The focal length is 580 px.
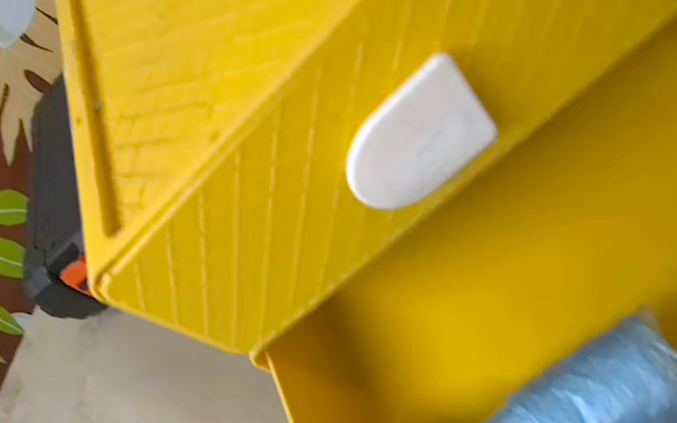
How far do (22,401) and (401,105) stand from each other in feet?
1.976

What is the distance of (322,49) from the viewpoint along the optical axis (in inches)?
5.68

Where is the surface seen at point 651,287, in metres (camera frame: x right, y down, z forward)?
(0.108, 0.027, 0.223)

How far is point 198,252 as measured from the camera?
0.168 metres

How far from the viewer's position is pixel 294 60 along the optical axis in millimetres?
144

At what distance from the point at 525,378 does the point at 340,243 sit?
0.317 ft

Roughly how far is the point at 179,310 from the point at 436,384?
0.392 ft

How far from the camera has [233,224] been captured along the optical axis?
6.58 inches

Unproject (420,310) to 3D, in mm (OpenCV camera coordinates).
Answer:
(35, 42, 262)

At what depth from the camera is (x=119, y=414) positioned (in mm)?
477

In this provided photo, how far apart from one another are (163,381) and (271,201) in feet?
1.148

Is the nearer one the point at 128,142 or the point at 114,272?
the point at 114,272

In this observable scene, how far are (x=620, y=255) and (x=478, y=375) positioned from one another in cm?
6.5

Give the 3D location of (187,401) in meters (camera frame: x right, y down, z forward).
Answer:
(-0.120, 0.141, 0.437)

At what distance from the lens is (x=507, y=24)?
16.0cm

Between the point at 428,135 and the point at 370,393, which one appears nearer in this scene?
the point at 428,135

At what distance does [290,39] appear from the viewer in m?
0.157

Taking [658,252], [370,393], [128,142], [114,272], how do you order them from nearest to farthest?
[114,272] < [128,142] < [658,252] < [370,393]

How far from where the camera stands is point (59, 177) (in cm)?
55.1

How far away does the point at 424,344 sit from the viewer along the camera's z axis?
25.5 centimetres

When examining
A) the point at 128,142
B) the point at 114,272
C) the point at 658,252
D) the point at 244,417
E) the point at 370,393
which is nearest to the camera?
the point at 114,272

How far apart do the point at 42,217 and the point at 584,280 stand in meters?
0.485

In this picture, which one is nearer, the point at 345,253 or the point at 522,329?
the point at 345,253
